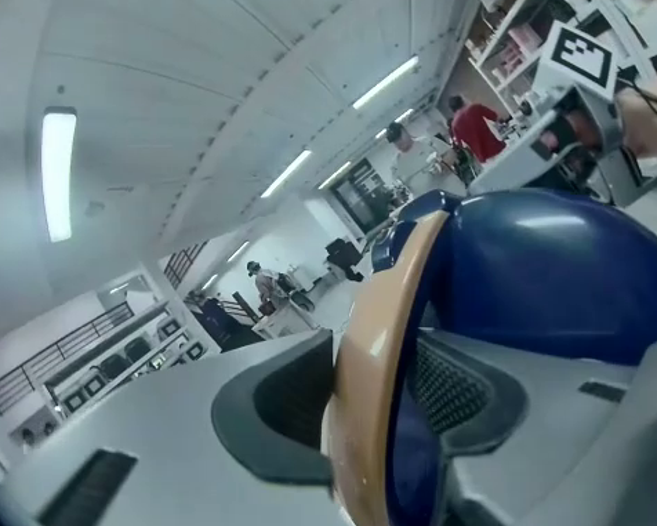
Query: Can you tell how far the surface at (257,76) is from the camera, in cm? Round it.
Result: 154 centimeters.
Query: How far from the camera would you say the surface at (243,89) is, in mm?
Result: 1605 millimeters.
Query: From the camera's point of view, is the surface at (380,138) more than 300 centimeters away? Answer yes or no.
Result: Yes.
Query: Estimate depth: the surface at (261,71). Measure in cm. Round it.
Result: 150 centimeters.
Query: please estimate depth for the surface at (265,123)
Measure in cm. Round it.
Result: 235 centimeters.
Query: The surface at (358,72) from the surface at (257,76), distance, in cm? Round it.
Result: 164 centimeters.
